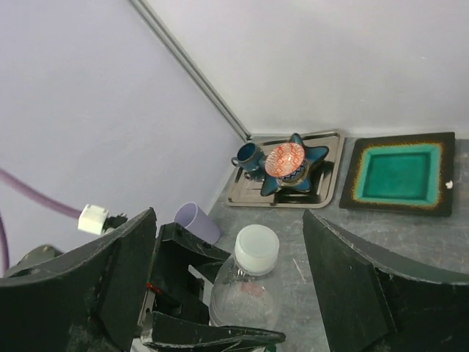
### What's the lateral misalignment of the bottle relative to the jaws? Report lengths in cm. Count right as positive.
1.3

